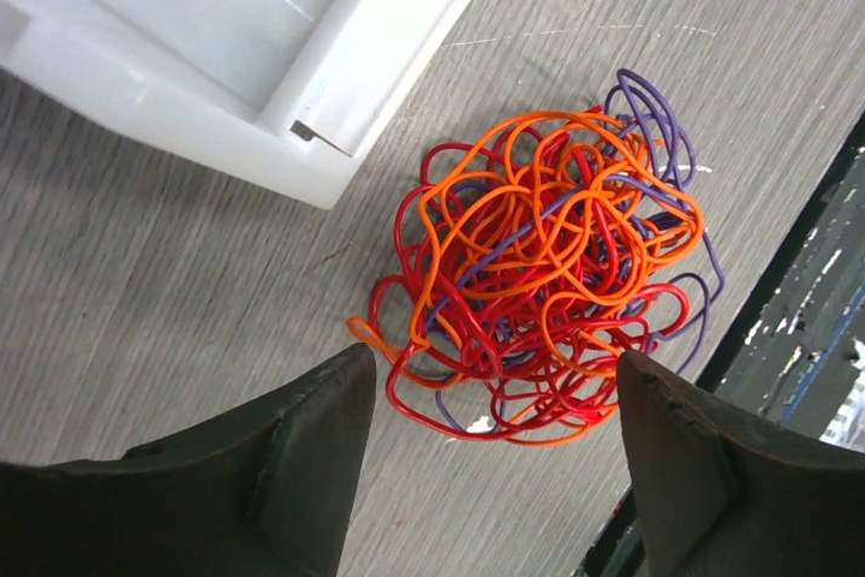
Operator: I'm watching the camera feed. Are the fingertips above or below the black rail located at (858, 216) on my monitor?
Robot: Below.
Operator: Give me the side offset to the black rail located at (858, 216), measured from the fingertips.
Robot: 18.4 cm to the right.
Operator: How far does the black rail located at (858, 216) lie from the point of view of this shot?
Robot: 26.2 cm.
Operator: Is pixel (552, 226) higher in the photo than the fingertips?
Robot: Yes.
